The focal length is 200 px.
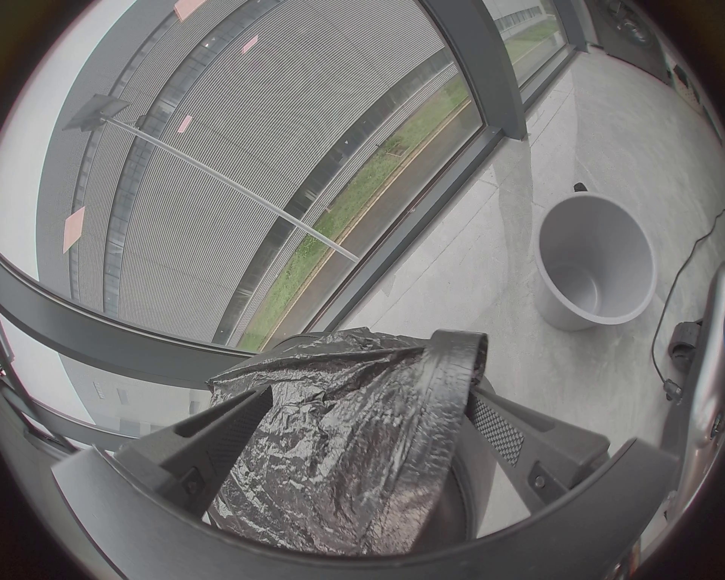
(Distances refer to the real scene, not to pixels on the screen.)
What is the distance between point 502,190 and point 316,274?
2.308ft

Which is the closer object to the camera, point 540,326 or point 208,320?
point 540,326

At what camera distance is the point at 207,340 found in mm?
563

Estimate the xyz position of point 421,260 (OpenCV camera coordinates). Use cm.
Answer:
(19.9, -10.5, 63.8)

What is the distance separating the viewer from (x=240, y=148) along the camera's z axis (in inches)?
12.95

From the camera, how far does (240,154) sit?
33.6 centimetres

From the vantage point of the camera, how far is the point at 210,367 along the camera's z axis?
0.61 metres

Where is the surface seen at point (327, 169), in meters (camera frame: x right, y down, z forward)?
(-0.092, -0.320, 0.456)

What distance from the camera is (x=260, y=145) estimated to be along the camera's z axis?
0.35 meters

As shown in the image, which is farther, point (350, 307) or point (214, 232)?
point (350, 307)

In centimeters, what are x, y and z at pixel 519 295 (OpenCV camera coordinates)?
(41.0, 1.0, 42.6)

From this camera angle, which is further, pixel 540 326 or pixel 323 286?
pixel 323 286

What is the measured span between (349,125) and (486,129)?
0.58m

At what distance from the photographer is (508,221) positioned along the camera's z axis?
1.623 ft

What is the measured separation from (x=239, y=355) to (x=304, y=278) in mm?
416

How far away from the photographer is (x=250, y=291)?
55.4 cm

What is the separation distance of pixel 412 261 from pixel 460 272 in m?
0.17

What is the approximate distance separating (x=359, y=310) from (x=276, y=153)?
0.56 m

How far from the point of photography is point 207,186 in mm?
338

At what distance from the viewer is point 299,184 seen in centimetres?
44.6

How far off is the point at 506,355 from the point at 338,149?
2.209 feet
